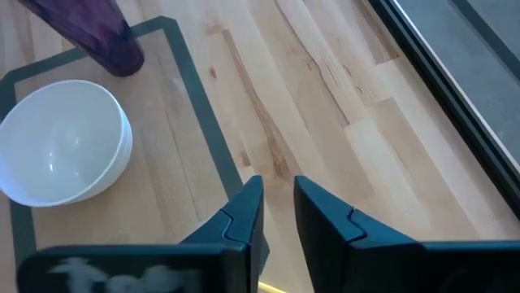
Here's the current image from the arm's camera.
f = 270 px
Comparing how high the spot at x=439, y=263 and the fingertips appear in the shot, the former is lower.
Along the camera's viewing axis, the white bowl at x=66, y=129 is 0.342 m out.
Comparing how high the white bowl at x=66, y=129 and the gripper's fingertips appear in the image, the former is higher.
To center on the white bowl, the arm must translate left.
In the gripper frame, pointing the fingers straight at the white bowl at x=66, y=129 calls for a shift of 0.262 m to the left and 0.046 m down.
